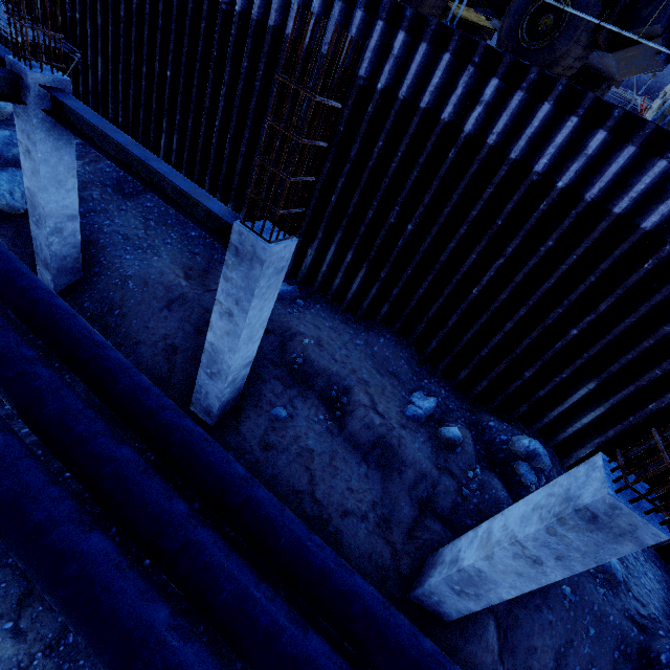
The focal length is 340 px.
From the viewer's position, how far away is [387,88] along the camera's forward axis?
22.4ft

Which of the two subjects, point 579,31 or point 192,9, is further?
point 192,9

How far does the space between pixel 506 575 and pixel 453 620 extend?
1.65 meters

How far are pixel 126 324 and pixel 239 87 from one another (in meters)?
6.39

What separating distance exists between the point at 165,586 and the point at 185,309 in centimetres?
527

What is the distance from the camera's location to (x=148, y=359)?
7141mm

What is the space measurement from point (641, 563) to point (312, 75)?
12.6m

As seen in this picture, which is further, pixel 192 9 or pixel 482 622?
pixel 192 9

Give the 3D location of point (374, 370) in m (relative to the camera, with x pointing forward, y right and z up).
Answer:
(7.83, 0.92, -0.82)

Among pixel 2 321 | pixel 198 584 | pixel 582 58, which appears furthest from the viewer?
pixel 582 58

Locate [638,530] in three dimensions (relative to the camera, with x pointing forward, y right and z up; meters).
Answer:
(3.21, 2.91, -1.87)

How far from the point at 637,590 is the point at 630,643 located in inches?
40.7

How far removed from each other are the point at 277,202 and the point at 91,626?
8.65 meters

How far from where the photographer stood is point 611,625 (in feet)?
18.6

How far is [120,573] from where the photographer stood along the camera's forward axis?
357 cm

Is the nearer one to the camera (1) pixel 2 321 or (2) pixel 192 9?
(1) pixel 2 321

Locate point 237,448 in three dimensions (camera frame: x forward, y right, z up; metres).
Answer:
(6.20, -1.81, -2.10)

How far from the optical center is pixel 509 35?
7.29 meters

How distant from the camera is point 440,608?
510 cm

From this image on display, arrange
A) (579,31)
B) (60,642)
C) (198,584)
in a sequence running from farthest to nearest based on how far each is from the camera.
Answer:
1. (579,31)
2. (60,642)
3. (198,584)

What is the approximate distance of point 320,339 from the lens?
26.0 feet

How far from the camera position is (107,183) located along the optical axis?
33.4 feet

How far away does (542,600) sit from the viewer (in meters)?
5.64
